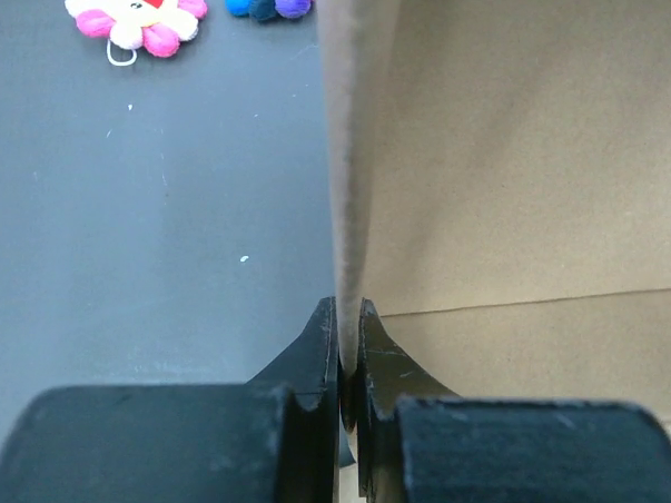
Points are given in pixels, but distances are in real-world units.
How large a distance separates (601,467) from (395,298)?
6.17 inches

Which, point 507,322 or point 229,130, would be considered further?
point 229,130

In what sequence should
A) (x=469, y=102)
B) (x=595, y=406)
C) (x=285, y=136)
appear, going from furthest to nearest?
(x=285, y=136) → (x=469, y=102) → (x=595, y=406)

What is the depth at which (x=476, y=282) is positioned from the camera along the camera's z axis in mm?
179

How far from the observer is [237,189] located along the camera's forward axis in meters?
0.218

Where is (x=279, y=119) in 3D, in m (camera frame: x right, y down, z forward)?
(-0.029, -0.069, 0.229)

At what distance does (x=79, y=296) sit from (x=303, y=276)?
4.11 inches

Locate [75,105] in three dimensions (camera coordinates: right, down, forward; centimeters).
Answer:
(-13.8, -7.8, 23.3)

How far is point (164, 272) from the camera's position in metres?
0.207

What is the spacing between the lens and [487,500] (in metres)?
0.028

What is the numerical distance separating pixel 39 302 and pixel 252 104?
141 millimetres

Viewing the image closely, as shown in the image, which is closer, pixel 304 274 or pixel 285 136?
pixel 304 274

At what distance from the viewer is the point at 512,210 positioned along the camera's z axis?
0.149 metres

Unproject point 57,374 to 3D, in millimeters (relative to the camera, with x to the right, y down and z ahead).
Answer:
(-123, 55, 194)

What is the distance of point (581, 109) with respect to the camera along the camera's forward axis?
11.8 centimetres

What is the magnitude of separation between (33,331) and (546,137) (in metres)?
0.224

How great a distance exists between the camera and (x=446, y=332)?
191 mm

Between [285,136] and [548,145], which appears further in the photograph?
[285,136]

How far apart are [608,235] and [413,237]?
0.247 feet

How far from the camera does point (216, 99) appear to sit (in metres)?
0.233

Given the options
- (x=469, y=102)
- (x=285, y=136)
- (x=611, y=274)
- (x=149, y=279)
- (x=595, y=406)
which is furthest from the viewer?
(x=285, y=136)

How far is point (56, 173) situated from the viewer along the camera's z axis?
0.222 m

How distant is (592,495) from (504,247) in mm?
144
